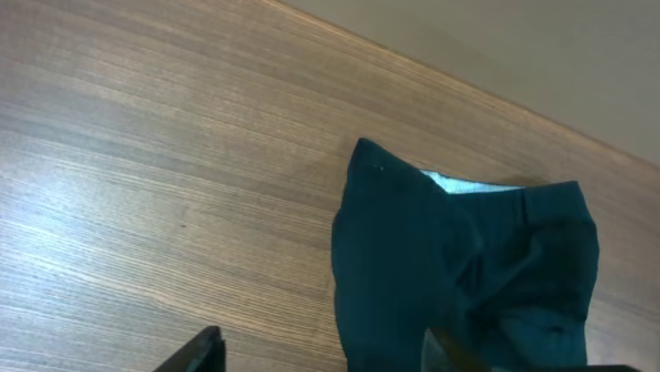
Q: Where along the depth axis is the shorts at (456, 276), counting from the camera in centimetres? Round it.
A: 45 cm
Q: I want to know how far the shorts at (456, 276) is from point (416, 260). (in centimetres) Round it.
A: 5 cm
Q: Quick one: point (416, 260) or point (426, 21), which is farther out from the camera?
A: Point (426, 21)
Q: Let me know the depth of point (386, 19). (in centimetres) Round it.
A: 51 cm
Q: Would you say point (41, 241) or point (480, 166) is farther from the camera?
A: Point (480, 166)
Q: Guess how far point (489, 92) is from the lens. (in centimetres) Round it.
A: 58 cm
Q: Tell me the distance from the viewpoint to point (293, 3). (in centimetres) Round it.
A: 52 cm
